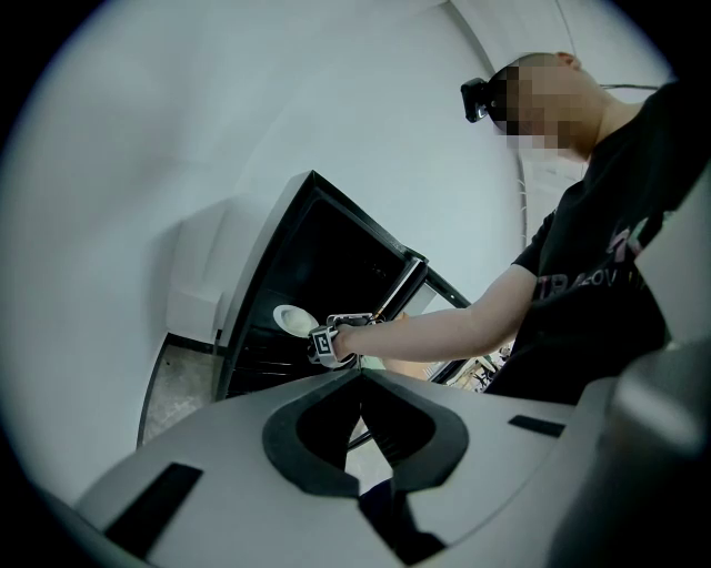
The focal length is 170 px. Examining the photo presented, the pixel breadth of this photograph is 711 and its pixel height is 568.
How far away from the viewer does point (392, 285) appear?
1.616ft

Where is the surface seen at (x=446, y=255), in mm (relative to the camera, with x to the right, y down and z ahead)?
(760, -246, 1330)

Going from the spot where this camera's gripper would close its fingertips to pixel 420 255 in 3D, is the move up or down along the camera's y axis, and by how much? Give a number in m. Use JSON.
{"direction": "up", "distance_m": 0.139}

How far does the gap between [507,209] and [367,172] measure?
1882mm

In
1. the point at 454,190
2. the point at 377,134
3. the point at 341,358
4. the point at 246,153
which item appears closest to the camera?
the point at 341,358

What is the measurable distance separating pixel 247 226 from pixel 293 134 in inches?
17.22

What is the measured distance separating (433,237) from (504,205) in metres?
1.245

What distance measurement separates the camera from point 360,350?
0.330m

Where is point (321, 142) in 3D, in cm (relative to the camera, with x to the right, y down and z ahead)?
(-15.5, -61.8, 59.1)

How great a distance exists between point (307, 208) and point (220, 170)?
0.558m

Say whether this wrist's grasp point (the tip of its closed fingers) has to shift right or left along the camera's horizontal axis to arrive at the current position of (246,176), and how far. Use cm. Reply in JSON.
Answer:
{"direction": "left", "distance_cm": 45.5}

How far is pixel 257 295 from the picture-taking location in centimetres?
33.3

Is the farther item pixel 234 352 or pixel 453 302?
pixel 453 302

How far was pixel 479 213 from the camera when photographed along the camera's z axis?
127.6cm

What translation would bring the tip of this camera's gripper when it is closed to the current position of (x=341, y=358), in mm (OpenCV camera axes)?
(-44, 117, 252)

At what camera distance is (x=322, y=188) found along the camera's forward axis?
0.930 ft

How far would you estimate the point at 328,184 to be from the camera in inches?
11.29

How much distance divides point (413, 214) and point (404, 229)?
110 mm

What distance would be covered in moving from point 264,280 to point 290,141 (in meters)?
0.622

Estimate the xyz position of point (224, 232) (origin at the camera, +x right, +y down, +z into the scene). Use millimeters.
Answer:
(-568, -223, 592)

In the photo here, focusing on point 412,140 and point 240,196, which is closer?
point 240,196

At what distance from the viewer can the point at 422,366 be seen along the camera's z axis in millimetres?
625

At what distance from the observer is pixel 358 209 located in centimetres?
34.5

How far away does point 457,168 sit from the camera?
94.6 centimetres

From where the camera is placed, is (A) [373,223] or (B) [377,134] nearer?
(A) [373,223]

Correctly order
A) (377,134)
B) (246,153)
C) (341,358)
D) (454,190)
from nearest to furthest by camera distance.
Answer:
(341,358)
(246,153)
(377,134)
(454,190)

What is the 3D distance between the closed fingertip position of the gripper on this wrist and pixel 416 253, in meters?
0.435
